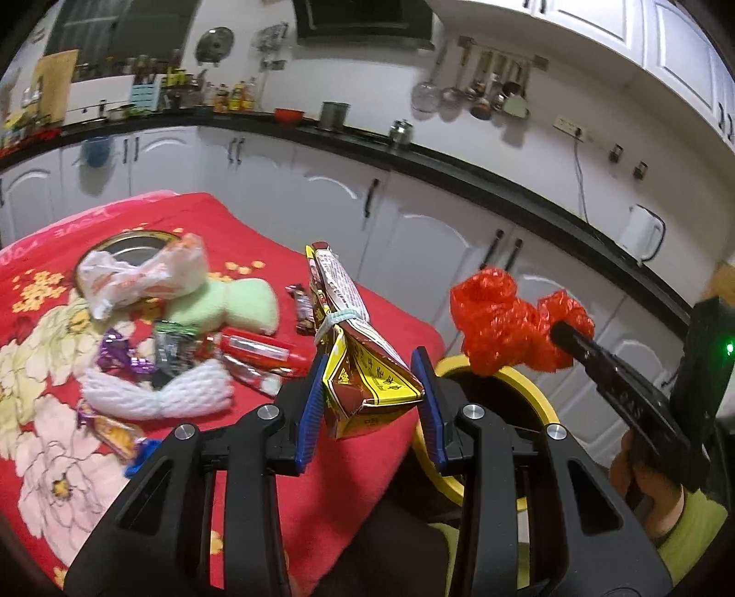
**Is point (408, 127) or is point (310, 418) the farther one from the camera?**
Point (408, 127).

**Taking 600 mm as the threshold, is point (180, 183) beyond it from the camera? (yes/no)**
Yes.

**is point (568, 121) further away than 1900 mm from cam
(yes/no)**
No.

**Estimate the distance between the camera and point (292, 198).**
1022 mm.

**How far into the scene is point (581, 368), counting from the camera?**
668 mm.

**Say the depth of point (242, 139).**
1057 mm.

